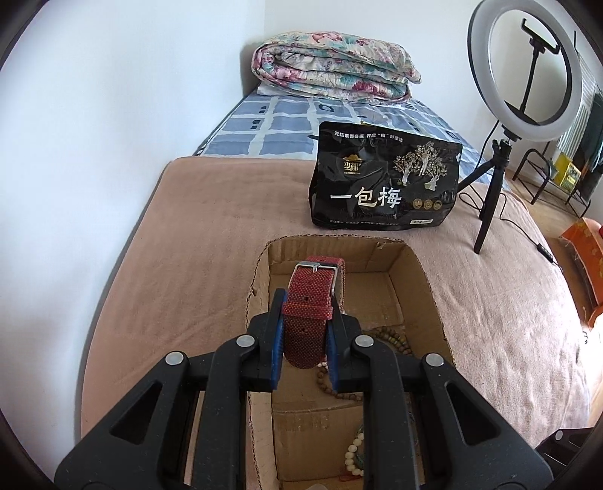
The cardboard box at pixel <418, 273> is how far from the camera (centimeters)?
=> 22.9 cm.
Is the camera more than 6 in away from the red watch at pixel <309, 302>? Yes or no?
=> No.
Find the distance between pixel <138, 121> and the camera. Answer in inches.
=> 11.0 in.
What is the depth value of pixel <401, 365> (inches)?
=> 2.7 in.
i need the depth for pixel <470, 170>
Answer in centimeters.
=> 56.9 cm.
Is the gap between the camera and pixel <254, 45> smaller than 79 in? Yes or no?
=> Yes.
